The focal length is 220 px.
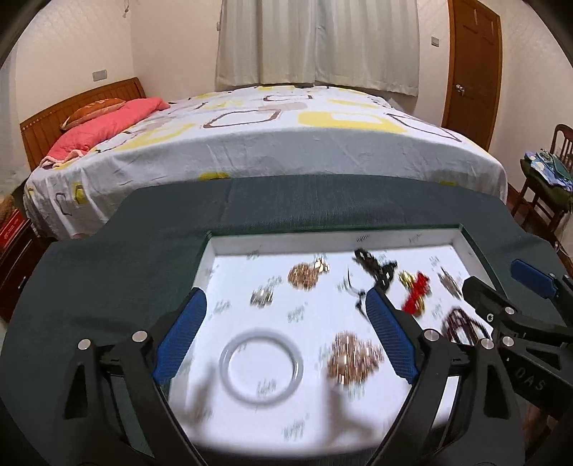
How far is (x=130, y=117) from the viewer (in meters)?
0.91

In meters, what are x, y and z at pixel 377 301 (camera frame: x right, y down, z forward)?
(0.044, 0.034, 0.098)

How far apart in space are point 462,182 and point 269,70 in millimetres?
1568

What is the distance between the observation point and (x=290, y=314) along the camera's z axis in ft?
0.65

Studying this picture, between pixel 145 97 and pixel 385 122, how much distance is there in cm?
213.4

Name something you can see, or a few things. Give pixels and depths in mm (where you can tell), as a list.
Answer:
- shallow white-lined tray (358,241): 245 mm
- clear bangle (261,366)
- gold pearl brooch (353,358): 158 mm
- dark green cloth (107,272): 232 mm
- gold filigree pendant (304,276): 229 mm
- small silver brooch (262,298): 212 mm

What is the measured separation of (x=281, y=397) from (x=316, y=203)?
0.947 ft

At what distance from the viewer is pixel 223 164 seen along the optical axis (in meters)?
0.46

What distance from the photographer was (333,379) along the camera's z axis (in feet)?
0.48

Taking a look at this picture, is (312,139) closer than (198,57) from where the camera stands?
Yes

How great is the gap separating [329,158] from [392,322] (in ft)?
1.35

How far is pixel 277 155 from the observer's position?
448 millimetres

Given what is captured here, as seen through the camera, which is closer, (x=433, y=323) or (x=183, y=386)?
(x=183, y=386)

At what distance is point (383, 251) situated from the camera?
0.25 metres

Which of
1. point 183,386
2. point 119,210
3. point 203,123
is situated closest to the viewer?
point 183,386

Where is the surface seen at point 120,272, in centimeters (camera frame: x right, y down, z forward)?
(-22.6, 5.5, 23.4)

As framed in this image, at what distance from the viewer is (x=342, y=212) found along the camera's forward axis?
0.34 meters

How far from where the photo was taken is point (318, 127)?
1.399ft
